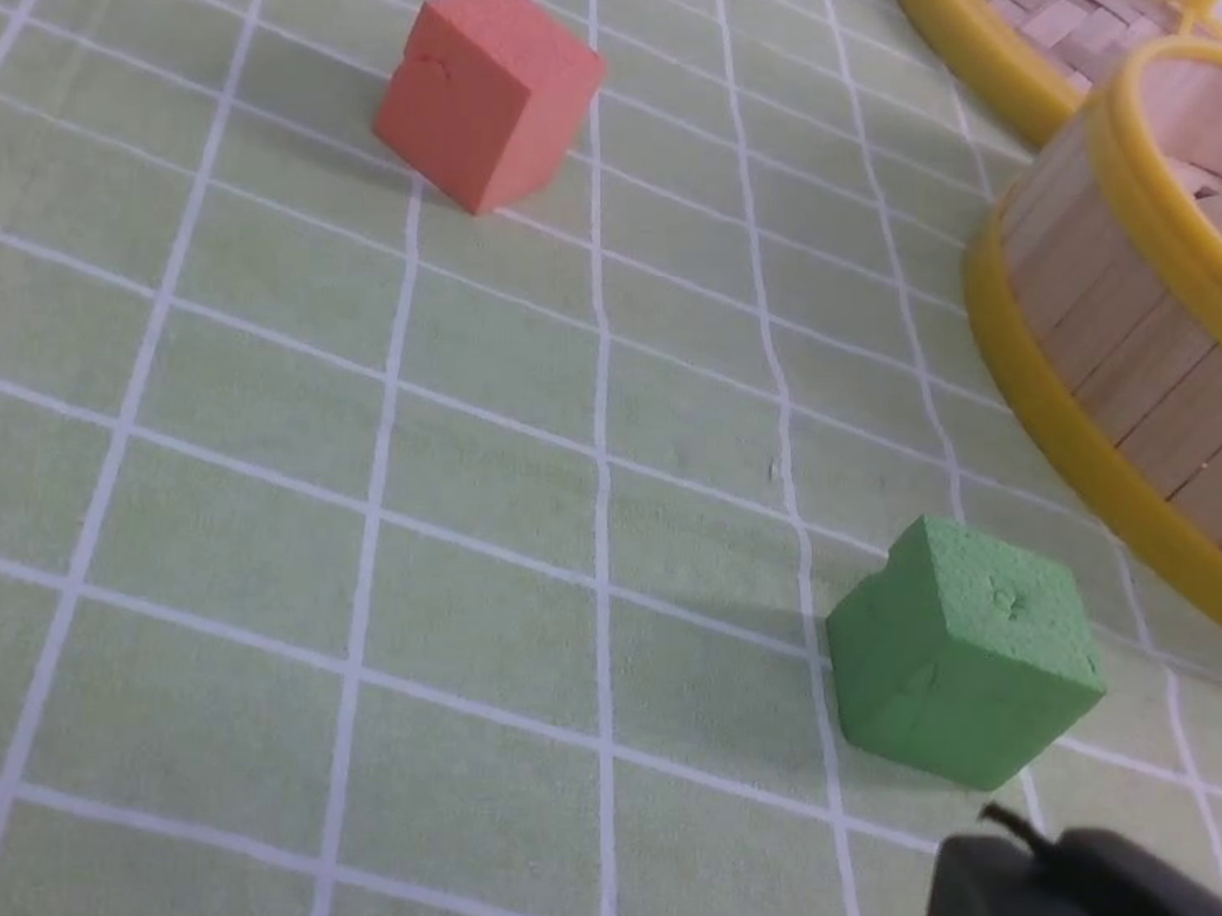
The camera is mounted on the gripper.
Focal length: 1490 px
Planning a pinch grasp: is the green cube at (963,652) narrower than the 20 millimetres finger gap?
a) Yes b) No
b) No
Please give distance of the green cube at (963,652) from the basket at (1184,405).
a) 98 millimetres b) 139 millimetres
b) 139 millimetres
